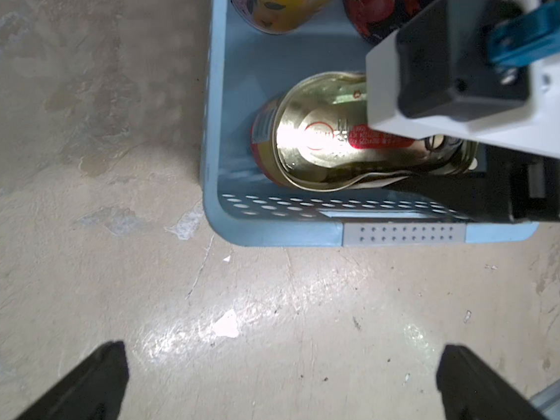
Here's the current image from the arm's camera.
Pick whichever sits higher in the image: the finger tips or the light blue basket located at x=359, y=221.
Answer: the light blue basket located at x=359, y=221
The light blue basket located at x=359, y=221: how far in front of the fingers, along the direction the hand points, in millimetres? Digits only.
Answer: 70
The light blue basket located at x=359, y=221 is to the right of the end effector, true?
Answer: yes
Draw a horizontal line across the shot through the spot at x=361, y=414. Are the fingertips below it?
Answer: no
